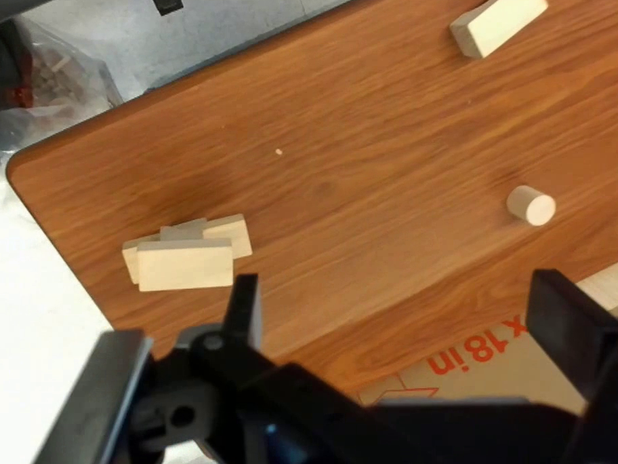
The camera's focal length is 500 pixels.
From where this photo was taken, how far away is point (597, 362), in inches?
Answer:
4.9 in.
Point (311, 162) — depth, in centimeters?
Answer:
39.5 cm.
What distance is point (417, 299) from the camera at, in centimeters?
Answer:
46.7 cm.
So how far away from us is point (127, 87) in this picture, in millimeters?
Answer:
1006 mm.
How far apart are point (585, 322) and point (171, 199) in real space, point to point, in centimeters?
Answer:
31.3 cm.
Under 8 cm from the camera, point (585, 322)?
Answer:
Nope.
